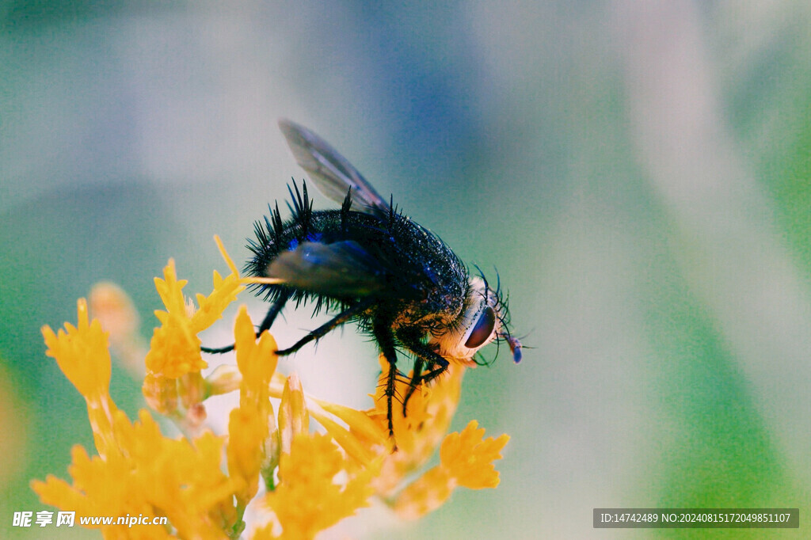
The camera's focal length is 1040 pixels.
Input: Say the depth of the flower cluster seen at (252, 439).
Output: Approx. 4.3 cm.
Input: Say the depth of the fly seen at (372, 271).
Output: Approx. 4.4 cm.
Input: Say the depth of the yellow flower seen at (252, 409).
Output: Approx. 4.3 cm.
